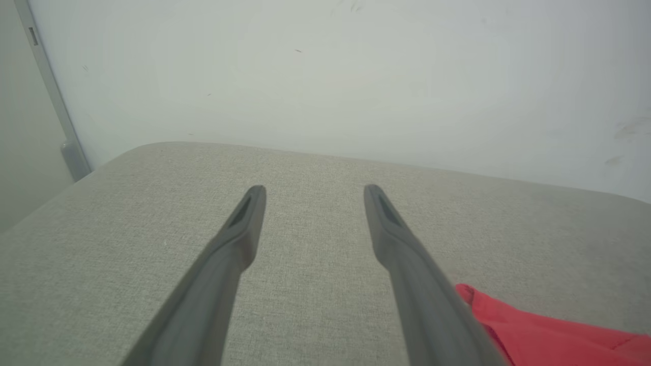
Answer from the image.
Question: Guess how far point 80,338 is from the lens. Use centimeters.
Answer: 17.4cm

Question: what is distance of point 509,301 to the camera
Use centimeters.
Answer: 23.6cm

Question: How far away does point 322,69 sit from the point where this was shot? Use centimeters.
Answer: 55.5cm

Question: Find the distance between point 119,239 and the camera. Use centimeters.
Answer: 25.6cm

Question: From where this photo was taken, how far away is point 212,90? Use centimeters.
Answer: 59.7cm

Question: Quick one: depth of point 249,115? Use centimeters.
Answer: 62.3cm

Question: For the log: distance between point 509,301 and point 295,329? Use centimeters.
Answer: 20.7cm

